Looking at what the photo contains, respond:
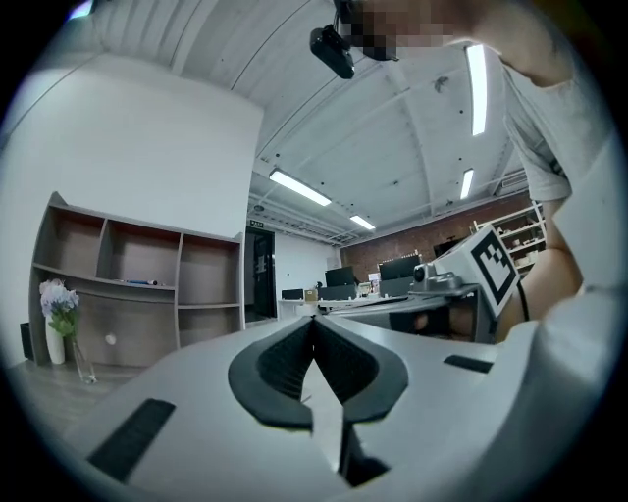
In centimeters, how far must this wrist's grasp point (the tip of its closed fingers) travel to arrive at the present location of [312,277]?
465.3

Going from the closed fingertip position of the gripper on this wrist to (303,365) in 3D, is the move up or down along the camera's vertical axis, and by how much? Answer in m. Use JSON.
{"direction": "down", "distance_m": 0.032}

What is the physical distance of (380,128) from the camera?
158.4 centimetres

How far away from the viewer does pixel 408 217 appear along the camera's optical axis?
4171 mm

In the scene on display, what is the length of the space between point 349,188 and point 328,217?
1242 millimetres

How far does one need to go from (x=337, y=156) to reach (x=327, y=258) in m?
3.633

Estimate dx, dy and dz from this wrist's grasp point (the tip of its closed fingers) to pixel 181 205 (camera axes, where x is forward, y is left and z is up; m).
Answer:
(0.459, 0.664, 0.273)

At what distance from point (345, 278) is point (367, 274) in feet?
8.465

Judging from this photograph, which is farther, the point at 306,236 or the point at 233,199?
the point at 306,236

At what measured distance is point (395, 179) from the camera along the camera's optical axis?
2.666m

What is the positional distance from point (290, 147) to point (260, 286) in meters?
3.407

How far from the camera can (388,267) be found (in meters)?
2.132

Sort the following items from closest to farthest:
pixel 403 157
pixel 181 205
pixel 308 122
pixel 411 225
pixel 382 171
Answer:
pixel 181 205
pixel 308 122
pixel 403 157
pixel 382 171
pixel 411 225

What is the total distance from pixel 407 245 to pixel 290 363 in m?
5.217

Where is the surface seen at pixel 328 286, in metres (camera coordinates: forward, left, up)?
(2.900, -0.290, -0.745)

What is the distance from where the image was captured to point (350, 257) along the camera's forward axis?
5.282 m

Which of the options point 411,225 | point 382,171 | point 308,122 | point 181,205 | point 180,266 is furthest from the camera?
point 411,225

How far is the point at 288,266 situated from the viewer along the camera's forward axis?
4201 millimetres

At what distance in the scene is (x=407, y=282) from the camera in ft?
6.006

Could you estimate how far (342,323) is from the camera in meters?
0.093

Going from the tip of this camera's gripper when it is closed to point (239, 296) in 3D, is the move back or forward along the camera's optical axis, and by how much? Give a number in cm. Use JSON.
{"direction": "forward", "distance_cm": 47.0}

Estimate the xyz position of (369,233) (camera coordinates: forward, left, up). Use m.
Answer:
(5.000, -1.961, 0.563)

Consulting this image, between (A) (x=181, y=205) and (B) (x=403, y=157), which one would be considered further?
(B) (x=403, y=157)

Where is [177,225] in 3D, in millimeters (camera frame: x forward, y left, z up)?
(545, 644, 117)

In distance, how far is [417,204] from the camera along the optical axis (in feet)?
11.884

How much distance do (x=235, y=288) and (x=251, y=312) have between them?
3535mm

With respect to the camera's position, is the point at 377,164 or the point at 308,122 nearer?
the point at 308,122
